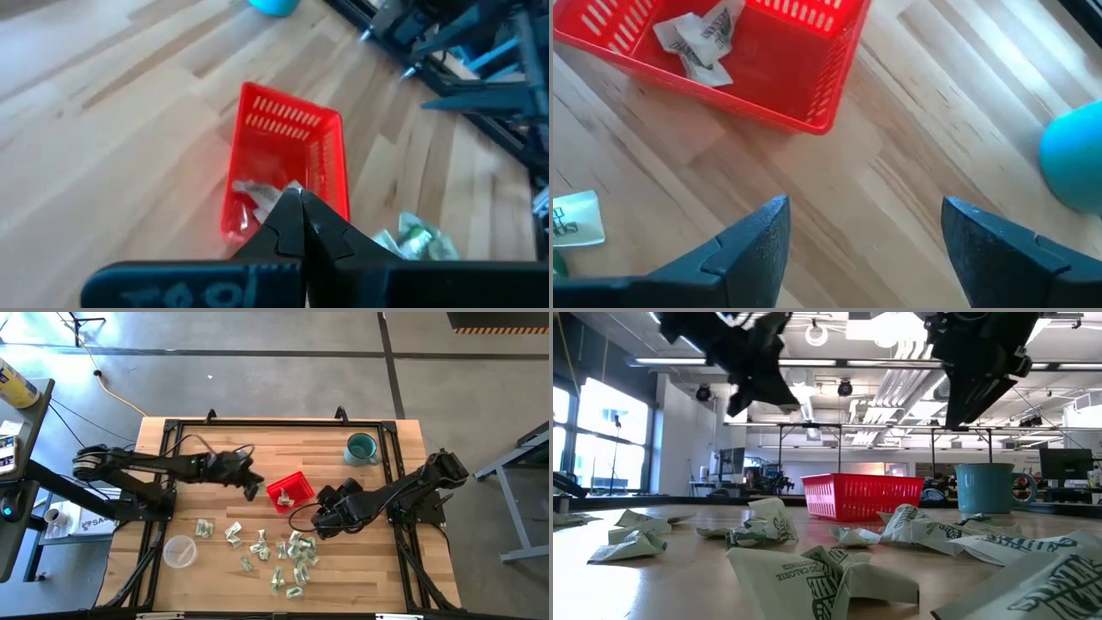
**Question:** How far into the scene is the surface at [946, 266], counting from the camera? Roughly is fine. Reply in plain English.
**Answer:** Its depth is about 0.24 m.

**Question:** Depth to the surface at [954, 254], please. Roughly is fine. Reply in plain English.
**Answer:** It's about 0.09 m away.

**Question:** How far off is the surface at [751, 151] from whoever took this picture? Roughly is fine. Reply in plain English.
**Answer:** 0.23 m or so.

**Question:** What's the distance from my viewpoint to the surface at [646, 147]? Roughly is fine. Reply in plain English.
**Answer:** Its depth is about 0.21 m.

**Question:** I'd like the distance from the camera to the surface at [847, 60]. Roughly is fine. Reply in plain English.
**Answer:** 0.19 m, roughly.

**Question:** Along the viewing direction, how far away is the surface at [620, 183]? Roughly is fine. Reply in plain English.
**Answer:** Roughly 0.20 m.

